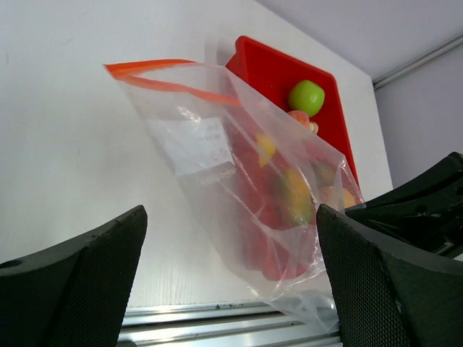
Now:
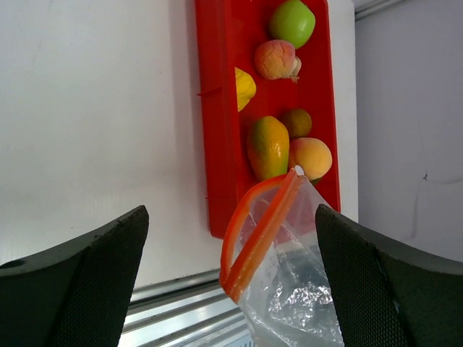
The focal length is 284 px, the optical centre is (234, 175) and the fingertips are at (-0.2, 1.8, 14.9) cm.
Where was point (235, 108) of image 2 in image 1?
[258, 164]
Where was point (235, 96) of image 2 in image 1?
[257, 155]
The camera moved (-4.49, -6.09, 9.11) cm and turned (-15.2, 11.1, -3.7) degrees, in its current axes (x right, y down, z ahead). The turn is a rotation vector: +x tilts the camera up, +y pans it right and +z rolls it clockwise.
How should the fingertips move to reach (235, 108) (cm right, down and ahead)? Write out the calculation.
In image 1: (258, 164)
Lens distortion: small
Without the rotation = (258, 164) rotated by (15.2, -11.1, 3.7) degrees = (206, 85)
Parallax in x = 206 - 235 = -29 px
Pixels from centre = 206 - 234 = -28 px
Depth = (focal length · move right - pixels from centre · move ahead) / parallax = (284 · (-4.49) - (-28) · 9.11) / (-29) = (-1275.16 - (-255.08)) / (-29) = -1020.08 / (-29) = 35.2 cm
Right of the camera = (x - centre x) · depth / focal length = (235 - 234) · 35.2 / 284 = 0.1 cm
Down from the camera = (y - centre y) · depth / focal length = (108 - 175) · 35.2 / 284 = -8.3 cm
From the fingertips = (right, down, depth) - fingertips = (0.1, -8.3, 35.2) - (-0.2, 1.8, 14.9) = (0.3, -10.1, 20.3) cm
If I closed now, would that point be between the fingertips? no
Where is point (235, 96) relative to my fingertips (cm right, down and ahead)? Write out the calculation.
In image 1: (257, 155)
Lens distortion: small
Without the rotation = (257, 155) rotated by (15.2, -11.1, 3.7) degrees = (205, 75)
Parallax in x = 205 - 235 = -30 px
Pixels from centre = 205 - 234 = -29 px
Depth = (focal length · move right - pixels from centre · move ahead) / parallax = (284 · (-4.49) - (-29) · 9.11) / (-30) = (-1275.16 - (-264.19)) / (-30) = -1010.97 / (-30) = 33.7 cm
Right of the camera = (x - centre x) · depth / focal length = (235 - 234) · 33.7 / 284 = 0.1 cm
Down from the camera = (y - centre y) · depth / focal length = (96 - 175) · 33.7 / 284 = -9.4 cm
From the fingertips = (right, down, depth) - fingertips = (0.1, -9.4, 33.7) - (-0.2, 1.8, 14.9) = (0.3, -11.2, 18.8) cm
If I closed now, would that point be between the fingertips? no
